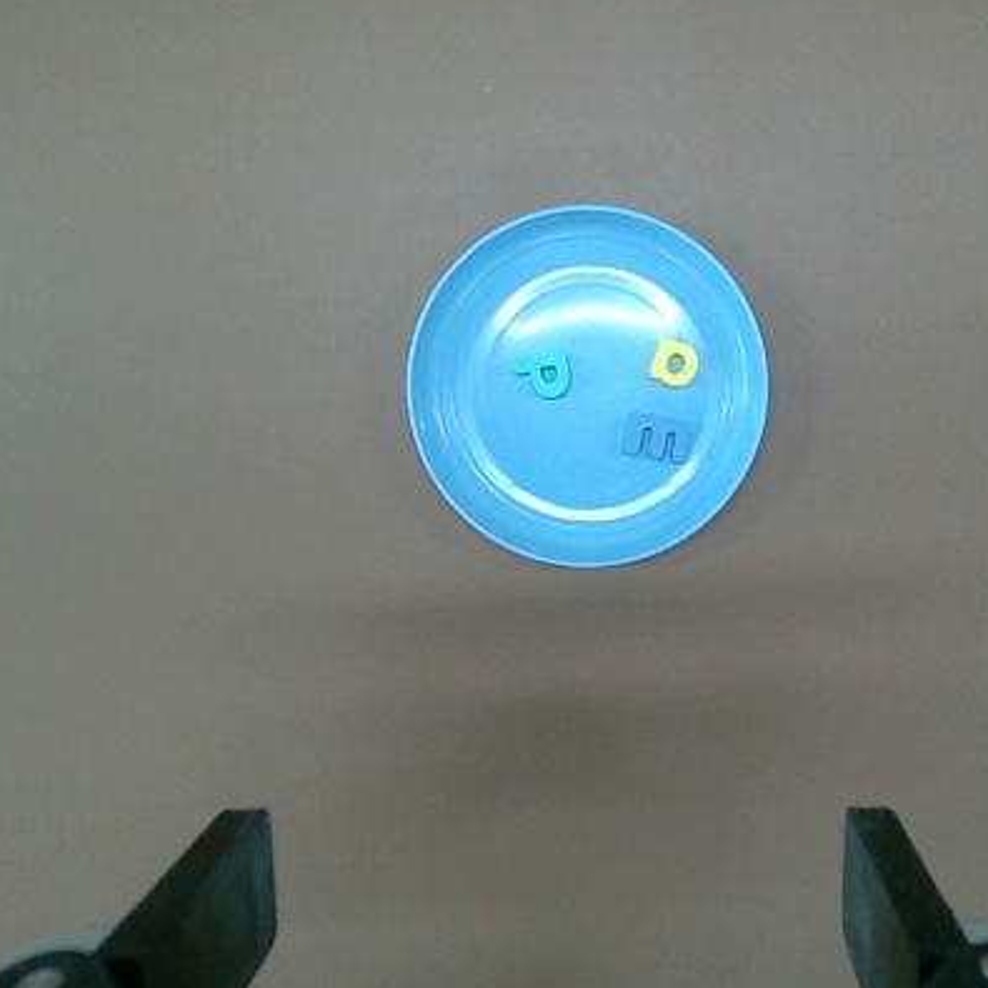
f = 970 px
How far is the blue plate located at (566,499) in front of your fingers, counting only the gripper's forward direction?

39.1 cm

